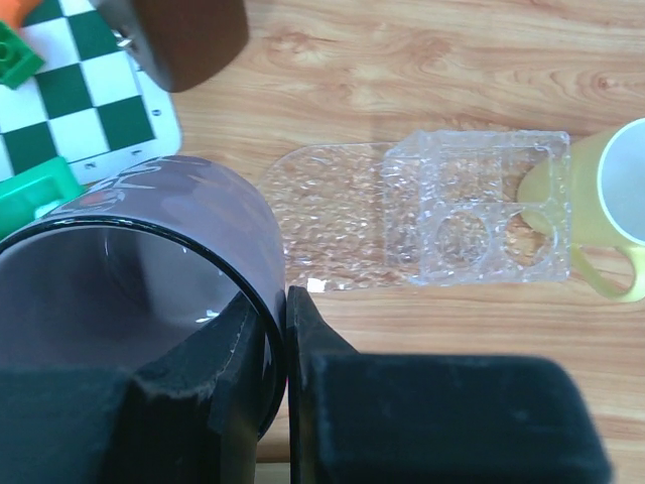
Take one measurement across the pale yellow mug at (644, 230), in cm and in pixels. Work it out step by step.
Physical size ≈ 11.2 cm
Edge pixels: (644, 118), (644, 296)
Apparent size = 296 - 118 = 178 px
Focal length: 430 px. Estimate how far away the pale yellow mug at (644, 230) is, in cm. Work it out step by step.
Distance = focal length × physical size / apparent size = 430 × 11.2 / 178 = 27.1 cm
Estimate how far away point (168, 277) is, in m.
0.18
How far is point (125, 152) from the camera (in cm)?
33.7
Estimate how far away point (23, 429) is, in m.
0.03
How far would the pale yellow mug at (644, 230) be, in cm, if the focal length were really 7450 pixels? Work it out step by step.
Distance = focal length × physical size / apparent size = 7450 × 11.2 / 178 = 468.8 cm
